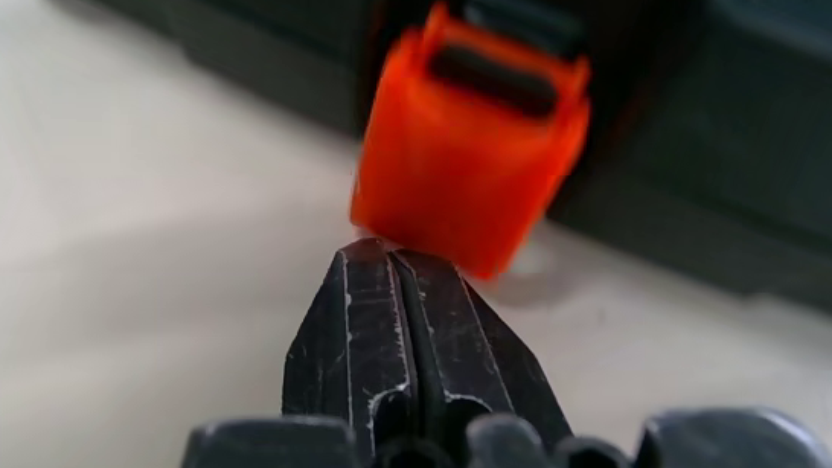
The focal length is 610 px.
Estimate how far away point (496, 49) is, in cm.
7.6
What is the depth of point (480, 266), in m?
0.09
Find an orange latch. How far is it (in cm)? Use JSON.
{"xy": [479, 122], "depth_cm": 7.8}
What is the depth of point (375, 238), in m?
0.10
